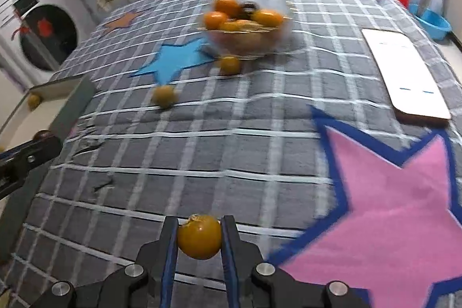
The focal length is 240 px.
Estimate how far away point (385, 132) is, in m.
0.161
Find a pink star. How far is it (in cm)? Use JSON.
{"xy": [397, 201], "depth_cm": 13.2}
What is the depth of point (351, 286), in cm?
11.8
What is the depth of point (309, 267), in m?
0.136
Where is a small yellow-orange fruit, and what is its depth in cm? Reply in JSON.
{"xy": [199, 238], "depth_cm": 10.5}
